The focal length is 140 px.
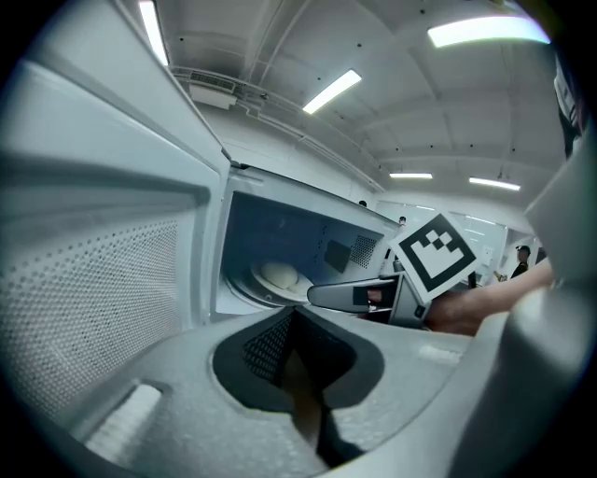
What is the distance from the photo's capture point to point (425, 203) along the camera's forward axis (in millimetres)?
3425

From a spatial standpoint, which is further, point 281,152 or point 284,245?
point 281,152

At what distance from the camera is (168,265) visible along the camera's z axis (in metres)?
0.080

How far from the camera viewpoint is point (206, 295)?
0.147m

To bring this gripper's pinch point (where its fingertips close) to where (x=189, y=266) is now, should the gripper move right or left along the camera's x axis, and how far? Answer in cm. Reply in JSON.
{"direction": "left", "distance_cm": 10.8}

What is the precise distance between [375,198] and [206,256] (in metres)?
5.886

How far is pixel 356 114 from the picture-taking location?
2.629m

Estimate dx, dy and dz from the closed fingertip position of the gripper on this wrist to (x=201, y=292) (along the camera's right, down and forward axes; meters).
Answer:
(-0.109, 0.005, 0.018)

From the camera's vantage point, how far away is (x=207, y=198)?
0.104 m

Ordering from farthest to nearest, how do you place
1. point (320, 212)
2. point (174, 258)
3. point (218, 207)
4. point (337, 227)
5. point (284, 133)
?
point (284, 133) > point (337, 227) > point (320, 212) > point (218, 207) > point (174, 258)

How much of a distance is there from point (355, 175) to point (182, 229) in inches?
199.21

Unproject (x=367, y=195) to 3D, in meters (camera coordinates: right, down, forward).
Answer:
(2.602, -1.545, 4.762)

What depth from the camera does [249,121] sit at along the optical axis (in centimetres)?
270.1

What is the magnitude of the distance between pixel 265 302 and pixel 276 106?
152.98 inches

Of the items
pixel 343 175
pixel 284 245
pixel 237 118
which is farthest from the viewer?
pixel 343 175

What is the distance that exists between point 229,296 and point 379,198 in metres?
5.897

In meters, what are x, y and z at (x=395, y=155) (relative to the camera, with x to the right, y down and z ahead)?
(2.995, -2.519, 3.453)

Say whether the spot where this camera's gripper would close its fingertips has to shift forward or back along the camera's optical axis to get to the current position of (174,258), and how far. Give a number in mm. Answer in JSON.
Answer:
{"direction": "back", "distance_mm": 22}

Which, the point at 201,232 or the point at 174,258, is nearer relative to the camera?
the point at 174,258

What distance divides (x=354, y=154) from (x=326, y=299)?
4677mm

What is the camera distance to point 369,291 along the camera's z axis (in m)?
0.136

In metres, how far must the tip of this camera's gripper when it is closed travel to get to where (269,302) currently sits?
0.157

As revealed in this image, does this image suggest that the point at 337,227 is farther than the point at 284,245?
No

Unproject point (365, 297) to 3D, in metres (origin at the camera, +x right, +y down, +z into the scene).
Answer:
(0.073, 0.065, 0.137)

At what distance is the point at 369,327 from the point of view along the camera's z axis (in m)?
0.067

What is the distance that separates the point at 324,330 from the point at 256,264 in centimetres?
28.0

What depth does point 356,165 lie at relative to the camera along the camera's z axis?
3.823 meters
